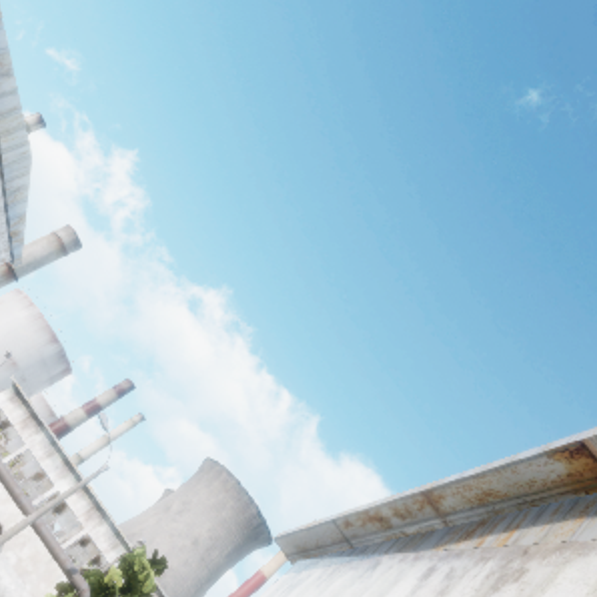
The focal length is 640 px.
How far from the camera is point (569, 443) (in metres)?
6.44

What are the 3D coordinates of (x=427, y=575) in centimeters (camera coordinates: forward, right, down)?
(751, 156, 334)

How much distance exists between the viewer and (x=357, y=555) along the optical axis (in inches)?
402

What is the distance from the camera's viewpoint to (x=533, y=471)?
22.9 ft

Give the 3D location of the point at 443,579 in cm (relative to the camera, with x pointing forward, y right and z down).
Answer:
(710, 166, 321)

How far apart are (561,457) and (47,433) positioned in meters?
52.3

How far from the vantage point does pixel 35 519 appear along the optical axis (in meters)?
30.0

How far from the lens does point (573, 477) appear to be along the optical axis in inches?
260

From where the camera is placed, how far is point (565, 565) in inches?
220

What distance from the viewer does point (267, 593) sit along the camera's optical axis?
39.1 feet

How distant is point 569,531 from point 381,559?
12.2 ft

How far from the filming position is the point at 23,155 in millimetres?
26605

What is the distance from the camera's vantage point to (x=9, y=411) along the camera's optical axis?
172 feet

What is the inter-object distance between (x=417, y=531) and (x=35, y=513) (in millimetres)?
26007

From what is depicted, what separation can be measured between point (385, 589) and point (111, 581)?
100 feet

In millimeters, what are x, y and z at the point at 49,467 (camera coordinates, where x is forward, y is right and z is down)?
(51629, -19871, 13729)
